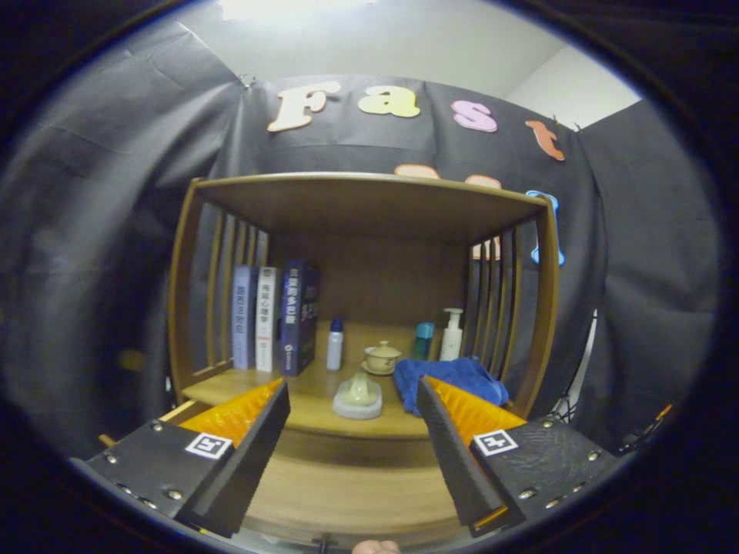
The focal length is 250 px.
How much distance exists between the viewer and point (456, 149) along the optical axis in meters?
0.730

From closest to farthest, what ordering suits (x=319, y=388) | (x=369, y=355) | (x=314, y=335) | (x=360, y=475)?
1. (x=360, y=475)
2. (x=319, y=388)
3. (x=369, y=355)
4. (x=314, y=335)

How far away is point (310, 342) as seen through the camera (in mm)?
558

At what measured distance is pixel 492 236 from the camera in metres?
0.514

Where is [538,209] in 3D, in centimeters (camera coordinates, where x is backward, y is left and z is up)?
(-32.1, -26.9, 12.5)

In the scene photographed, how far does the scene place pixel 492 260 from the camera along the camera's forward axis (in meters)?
0.494

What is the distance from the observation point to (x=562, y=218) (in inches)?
28.61

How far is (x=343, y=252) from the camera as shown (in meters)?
0.643

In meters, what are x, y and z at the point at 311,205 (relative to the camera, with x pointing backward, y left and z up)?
(-0.424, 0.102, 0.146)

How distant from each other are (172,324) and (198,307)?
43.9 centimetres

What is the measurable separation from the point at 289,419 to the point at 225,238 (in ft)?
1.291

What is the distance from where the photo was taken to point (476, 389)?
0.332m

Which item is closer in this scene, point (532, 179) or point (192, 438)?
point (192, 438)

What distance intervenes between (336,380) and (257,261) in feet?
1.261

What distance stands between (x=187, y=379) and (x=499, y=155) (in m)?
1.141

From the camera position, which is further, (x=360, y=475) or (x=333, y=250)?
(x=333, y=250)

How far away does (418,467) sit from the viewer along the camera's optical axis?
302mm

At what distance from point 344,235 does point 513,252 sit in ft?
1.328

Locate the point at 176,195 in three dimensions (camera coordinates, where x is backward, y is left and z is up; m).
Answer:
(-0.579, 0.598, 0.307)

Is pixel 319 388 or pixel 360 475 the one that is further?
pixel 319 388

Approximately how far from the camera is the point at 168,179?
524 mm

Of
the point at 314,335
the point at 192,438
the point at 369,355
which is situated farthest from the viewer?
the point at 314,335

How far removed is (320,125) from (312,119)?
0.051 metres
